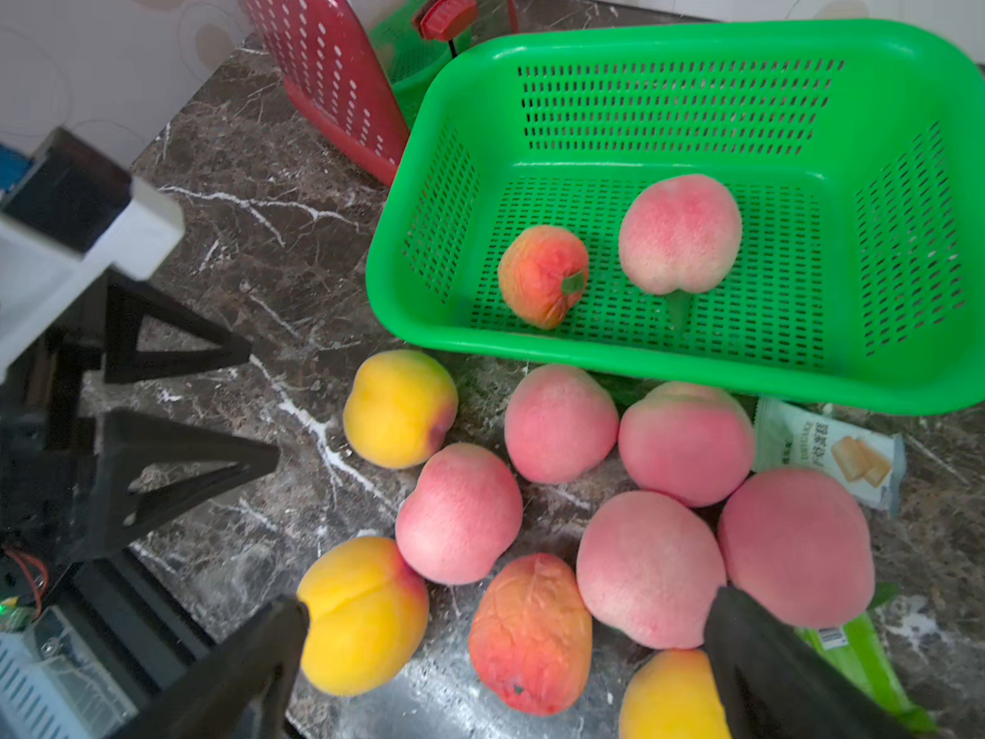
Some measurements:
Q: If this photo were printed and then turned round through a half circle, which side would the pink peach at <794, 536> be on, right or left?
A: left
Q: If a plate must go to the left of both the orange-red peach at <531, 633> and the round yellow matte-skinned peach at <363, 593> in the image, which one must it go beside, the round yellow matte-skinned peach at <363, 593> or the orange-red peach at <531, 633>?
A: the round yellow matte-skinned peach
Q: After turning the image 90 degrees counterclockwise, is the orange-red peach at <531, 633> above or below the pink peach at <794, 536>?
A: below
